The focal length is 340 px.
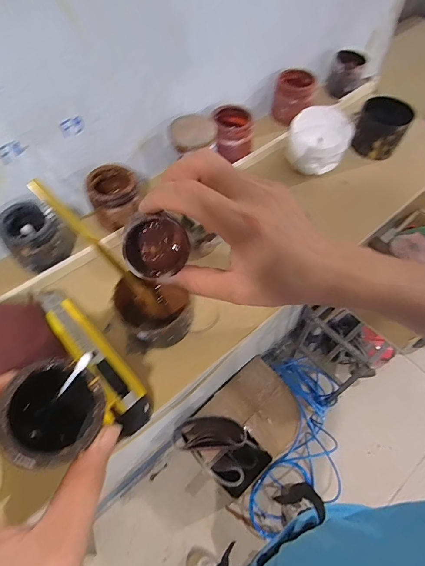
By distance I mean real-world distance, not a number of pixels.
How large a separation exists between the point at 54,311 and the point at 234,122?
317 mm

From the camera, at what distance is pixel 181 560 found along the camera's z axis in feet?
3.958

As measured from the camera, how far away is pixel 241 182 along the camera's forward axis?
0.226 meters

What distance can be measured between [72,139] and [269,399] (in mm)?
1206

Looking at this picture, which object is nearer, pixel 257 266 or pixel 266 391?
pixel 257 266

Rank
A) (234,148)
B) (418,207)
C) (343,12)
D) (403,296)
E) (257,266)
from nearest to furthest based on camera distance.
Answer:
(257,266) → (403,296) → (234,148) → (343,12) → (418,207)

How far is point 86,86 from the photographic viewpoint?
1.062 ft

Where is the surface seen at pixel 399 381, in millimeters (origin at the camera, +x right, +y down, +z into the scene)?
(831, 434, 1537)

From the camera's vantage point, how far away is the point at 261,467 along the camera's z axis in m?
1.243

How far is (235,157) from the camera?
433mm

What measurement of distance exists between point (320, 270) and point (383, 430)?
59.29 inches

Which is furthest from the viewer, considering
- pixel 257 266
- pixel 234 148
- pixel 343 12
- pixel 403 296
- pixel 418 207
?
pixel 418 207

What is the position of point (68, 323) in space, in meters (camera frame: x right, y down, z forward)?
(-0.135, 0.037, 0.319)

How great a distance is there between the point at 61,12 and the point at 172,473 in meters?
1.476

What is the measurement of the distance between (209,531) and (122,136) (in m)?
1.399

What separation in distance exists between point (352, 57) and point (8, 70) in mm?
463

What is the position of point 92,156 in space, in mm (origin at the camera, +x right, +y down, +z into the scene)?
(-134, -142, 377)

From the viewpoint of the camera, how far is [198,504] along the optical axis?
1339mm

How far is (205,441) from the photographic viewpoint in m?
1.210

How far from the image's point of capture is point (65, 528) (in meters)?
0.178

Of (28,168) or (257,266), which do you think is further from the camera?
(28,168)

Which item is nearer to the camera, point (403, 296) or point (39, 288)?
point (403, 296)

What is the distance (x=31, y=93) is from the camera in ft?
0.973
